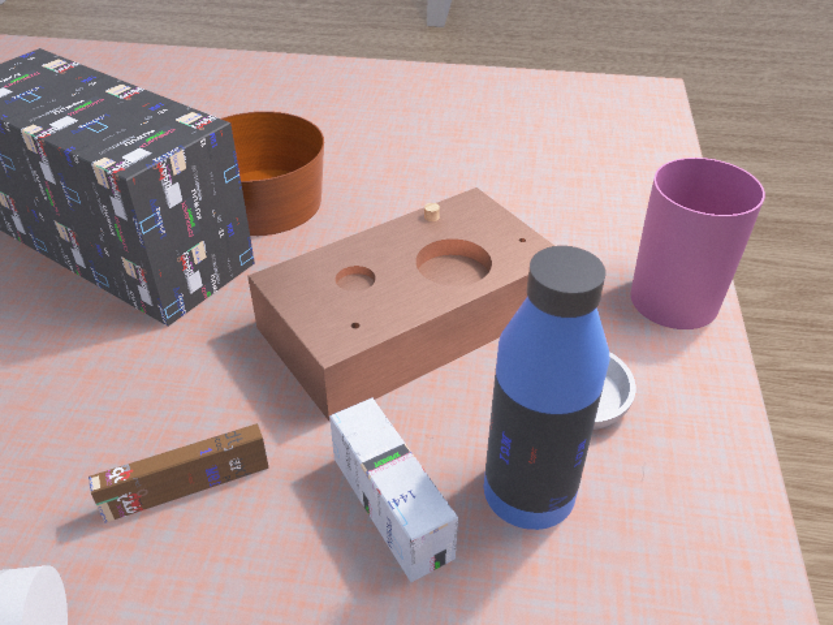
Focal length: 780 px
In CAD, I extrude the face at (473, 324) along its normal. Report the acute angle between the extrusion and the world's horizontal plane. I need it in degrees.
0
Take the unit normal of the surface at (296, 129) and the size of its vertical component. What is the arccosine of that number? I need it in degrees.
83
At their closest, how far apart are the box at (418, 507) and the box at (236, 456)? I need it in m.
0.035
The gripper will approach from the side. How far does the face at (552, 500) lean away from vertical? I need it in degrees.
0
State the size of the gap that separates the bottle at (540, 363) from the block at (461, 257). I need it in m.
0.074
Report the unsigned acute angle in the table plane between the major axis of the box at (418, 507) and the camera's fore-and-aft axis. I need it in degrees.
30
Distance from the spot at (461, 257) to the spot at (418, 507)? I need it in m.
0.196
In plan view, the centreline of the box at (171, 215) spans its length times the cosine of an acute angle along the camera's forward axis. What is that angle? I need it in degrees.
55
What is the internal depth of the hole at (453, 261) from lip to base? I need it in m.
0.013
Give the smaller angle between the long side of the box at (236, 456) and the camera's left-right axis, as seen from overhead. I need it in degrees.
24
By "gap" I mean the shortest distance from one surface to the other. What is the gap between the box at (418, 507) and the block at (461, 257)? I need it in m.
0.025
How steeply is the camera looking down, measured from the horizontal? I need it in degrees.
42
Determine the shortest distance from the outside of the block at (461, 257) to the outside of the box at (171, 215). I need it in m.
0.047
